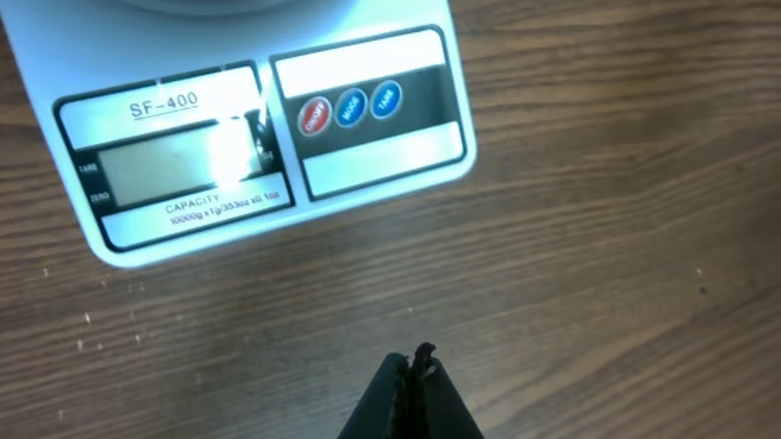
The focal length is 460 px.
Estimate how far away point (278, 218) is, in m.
0.175
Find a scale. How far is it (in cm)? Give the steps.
Location: (250, 104)
Endpoints: (39, 122), (449, 11)
Size in the image = √((449 - 39)² + (122 - 11)²) = 425 px
True size ≈ 15.1 cm
Depth = focal length × true size / size in the image = 460 × 15.1 / 425 = 16.3 cm
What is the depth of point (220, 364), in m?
0.186
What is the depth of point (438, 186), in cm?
20.5
